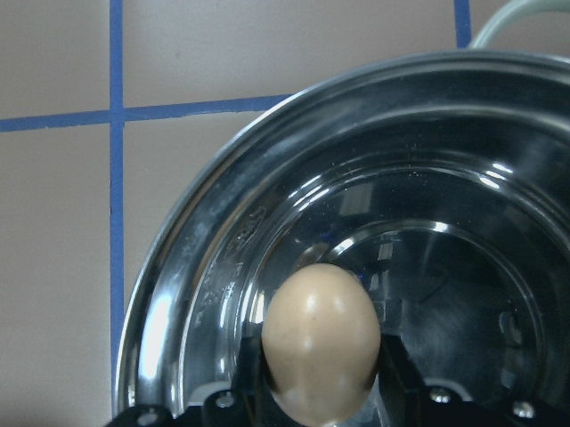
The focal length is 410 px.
Could you estimate how far the egg at (x=321, y=326) is from the camera? Tell me briefly. Around 14.4 centimeters.
How far should the fingers shift up or down, in the wrist frame, to be in line with the egg at (x=321, y=326)? Tell me briefly. Roughly 2.0 centimeters up.
